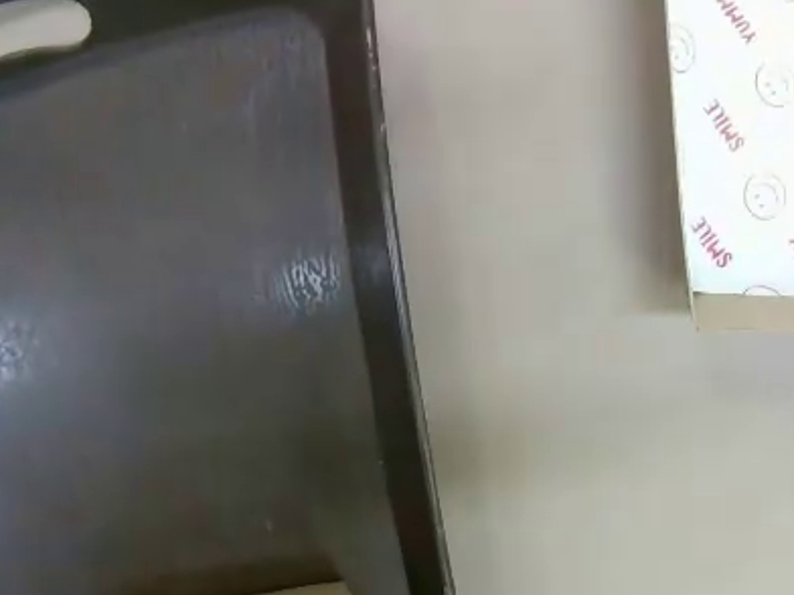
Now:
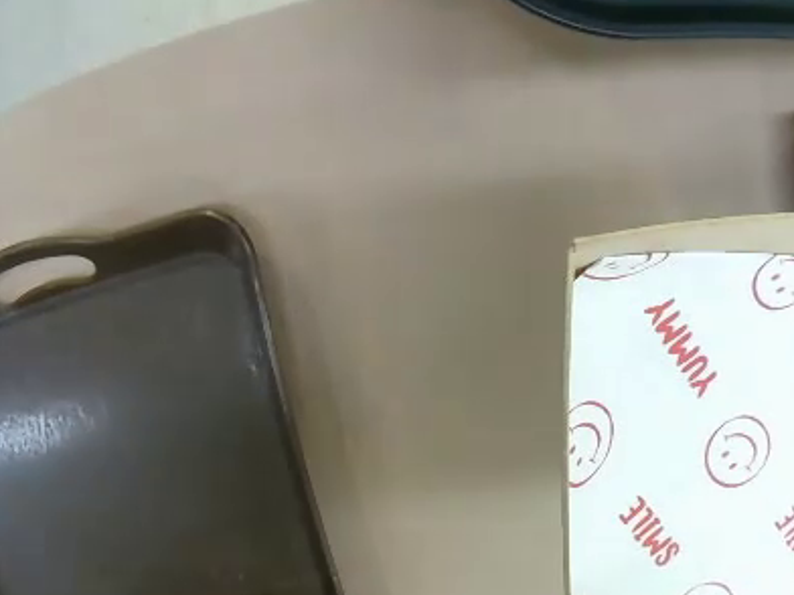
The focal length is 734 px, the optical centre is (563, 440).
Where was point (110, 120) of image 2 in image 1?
out of view
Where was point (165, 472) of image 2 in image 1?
[159, 353]
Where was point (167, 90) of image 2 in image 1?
out of view
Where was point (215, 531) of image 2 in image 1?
[234, 451]
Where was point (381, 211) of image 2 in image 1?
out of view
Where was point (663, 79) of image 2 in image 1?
out of view
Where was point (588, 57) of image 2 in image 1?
out of view
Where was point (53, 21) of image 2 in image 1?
out of view
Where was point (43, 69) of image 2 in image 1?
out of view
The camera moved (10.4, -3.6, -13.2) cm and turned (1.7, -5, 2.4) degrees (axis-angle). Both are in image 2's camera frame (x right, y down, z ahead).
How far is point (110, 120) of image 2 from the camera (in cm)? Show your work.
Match in image 1: out of view, so can't triangulate
Depth by eye ≈ 32.3 cm
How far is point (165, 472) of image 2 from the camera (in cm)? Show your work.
Match in image 1: (159, 353)
Lens distortion: too large to triangulate
Depth by eye ≈ 37.7 cm
